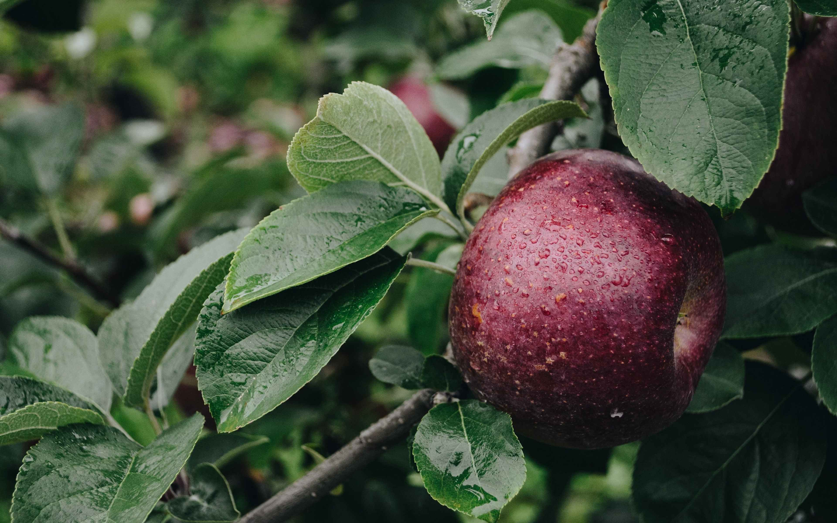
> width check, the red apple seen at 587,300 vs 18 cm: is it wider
no
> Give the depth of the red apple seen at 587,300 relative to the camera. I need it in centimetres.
19.4
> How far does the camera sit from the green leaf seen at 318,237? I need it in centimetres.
21.0
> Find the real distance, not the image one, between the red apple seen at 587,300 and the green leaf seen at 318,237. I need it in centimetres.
7.3
